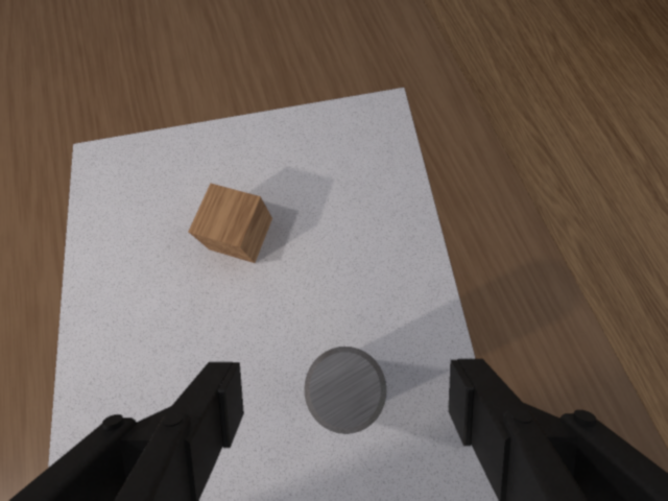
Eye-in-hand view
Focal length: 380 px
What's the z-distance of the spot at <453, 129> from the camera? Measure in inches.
Seen from the camera, the spot at <453, 129> lies at a depth of 17.7 in.
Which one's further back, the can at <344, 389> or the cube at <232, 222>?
Between the can at <344, 389> and the cube at <232, 222>, the object deeper in the scene is the cube.
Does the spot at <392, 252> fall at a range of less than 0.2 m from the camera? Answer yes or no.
no
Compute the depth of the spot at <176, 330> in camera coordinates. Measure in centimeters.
The estimated depth of the spot at <176, 330> from the camera is 39.6 cm.
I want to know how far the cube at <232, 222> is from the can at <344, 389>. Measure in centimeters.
As the crow flies, the cube at <232, 222> to the can at <344, 389> is 20.2 cm.
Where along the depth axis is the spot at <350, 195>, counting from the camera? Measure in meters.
In this image, the depth of the spot at <350, 195> is roughly 0.432 m.
